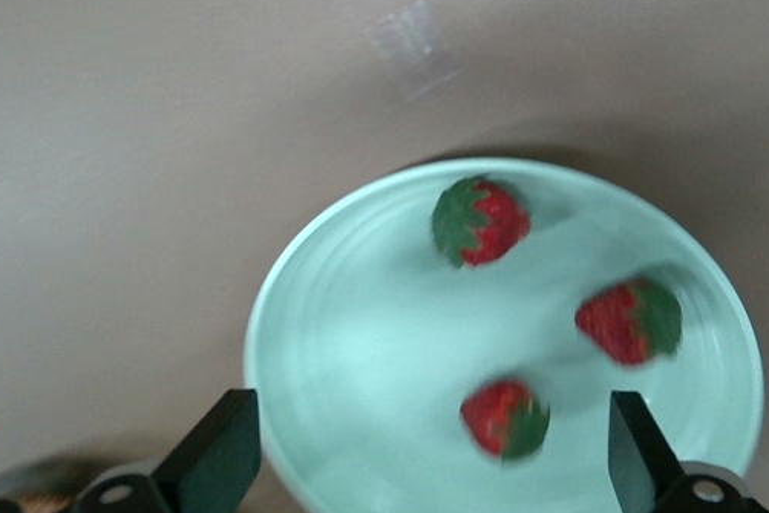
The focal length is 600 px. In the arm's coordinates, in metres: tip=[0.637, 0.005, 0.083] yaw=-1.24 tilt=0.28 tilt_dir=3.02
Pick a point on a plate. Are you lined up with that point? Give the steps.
Plate: pixel (346, 311)
Where the gripper would land: (470, 274)
Offset right in the image ≈ -0.050 m
Offset up in the image ≈ -0.018 m
Image right, in the arm's axes = (cos(yaw), sin(yaw)) = (cos(-1.24), sin(-1.24)) = (0.325, -0.946)
Image up, in the arm's axes = (-sin(yaw), cos(yaw)) = (0.946, 0.325)
Move = offset right · image right + offset up · image up = -0.050 · (0.325, -0.946) + (-0.018) · (0.946, 0.325) = (-0.033, 0.041) m
Goal = tip + move = (0.637, 0.005) + (-0.033, 0.041) = (0.604, 0.046) m
Length of the move = √((-0.033)² + 0.041²) = 0.053 m
Lined up (within 0.02 m)? 0.053 ≥ 0.02, so no
